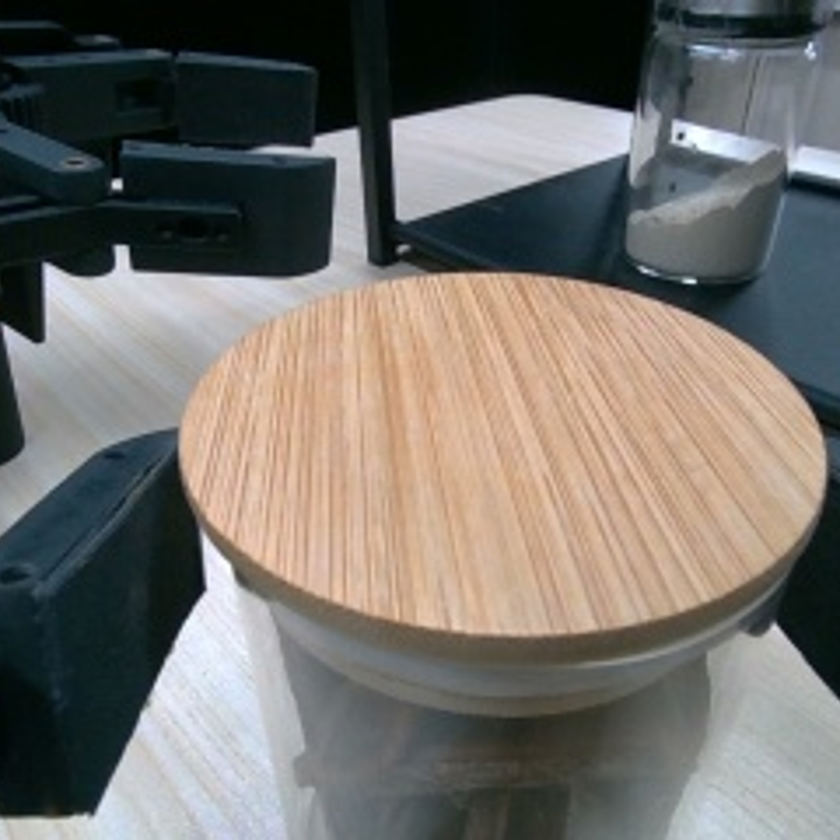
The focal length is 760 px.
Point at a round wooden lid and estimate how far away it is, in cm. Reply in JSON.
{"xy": [502, 463], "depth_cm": 7.4}
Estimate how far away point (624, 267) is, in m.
0.307
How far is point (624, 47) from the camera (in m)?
1.388
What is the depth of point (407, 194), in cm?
42.4
